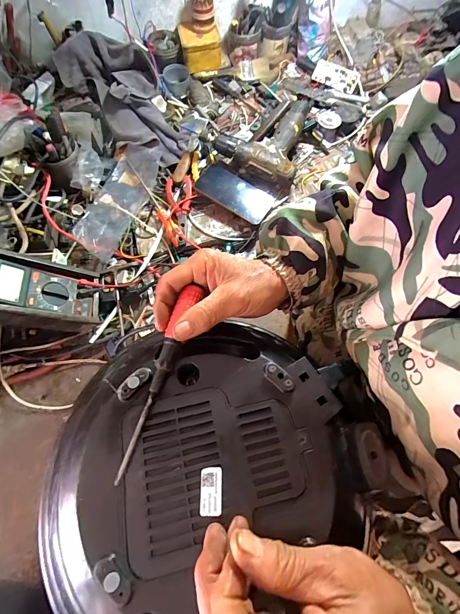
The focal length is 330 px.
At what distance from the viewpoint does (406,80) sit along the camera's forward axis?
2.695 ft

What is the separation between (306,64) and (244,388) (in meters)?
0.99

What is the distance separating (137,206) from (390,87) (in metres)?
0.75

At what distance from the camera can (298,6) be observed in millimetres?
793

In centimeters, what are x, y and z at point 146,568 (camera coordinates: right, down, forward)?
(-5.7, 17.7, 24.5)

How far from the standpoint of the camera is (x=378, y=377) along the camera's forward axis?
0.29 m

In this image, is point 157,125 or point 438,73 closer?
point 438,73

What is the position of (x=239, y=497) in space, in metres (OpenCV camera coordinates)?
(0.007, 0.140, 0.263)

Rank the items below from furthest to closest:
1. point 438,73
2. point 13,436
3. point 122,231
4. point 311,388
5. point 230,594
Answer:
point 122,231, point 13,436, point 311,388, point 438,73, point 230,594

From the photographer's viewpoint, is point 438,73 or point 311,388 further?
point 311,388

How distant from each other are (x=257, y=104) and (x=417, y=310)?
31.38 inches

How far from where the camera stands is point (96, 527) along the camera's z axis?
0.25 meters

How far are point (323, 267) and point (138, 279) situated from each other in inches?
16.02

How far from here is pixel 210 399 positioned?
294 millimetres

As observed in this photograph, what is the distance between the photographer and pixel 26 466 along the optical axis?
0.55m

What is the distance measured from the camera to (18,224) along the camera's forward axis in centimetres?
62.3

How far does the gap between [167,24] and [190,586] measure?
4.139 feet

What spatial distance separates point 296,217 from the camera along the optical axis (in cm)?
32.3

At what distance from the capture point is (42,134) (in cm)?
65.2

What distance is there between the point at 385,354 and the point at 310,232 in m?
0.13

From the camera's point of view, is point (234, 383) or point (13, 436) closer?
point (234, 383)

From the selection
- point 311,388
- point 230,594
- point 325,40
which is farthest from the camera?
point 325,40

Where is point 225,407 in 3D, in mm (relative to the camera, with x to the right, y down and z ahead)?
(-4, 84, 292)
